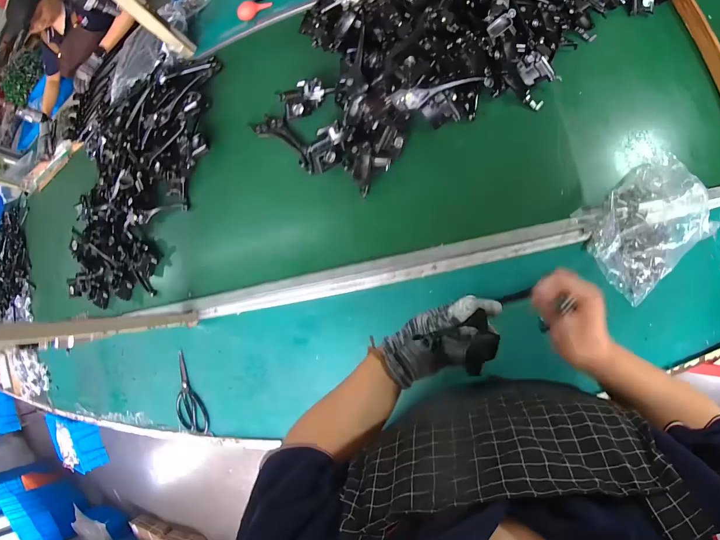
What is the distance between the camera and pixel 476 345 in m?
0.35

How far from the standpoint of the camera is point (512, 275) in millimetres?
531

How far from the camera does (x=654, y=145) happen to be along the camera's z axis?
0.45 m

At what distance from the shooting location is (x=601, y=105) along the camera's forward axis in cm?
48.1

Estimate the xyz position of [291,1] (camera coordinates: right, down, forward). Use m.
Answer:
(-0.213, -0.637, 0.688)

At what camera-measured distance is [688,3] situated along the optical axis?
34.6cm

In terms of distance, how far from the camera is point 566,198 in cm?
50.9

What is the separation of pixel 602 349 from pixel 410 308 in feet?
1.11

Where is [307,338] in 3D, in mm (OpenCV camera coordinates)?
(-99, 123, 646)

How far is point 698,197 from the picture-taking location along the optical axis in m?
0.34

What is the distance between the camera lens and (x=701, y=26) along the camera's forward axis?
0.35 metres

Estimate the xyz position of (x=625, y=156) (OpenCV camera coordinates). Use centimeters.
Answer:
(45.0, -19.8, 47.1)

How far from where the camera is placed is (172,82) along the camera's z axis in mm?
751

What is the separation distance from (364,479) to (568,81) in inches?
26.01

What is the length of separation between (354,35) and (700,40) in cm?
75.0

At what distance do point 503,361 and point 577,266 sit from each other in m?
0.21

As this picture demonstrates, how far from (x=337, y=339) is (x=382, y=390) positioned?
248 millimetres
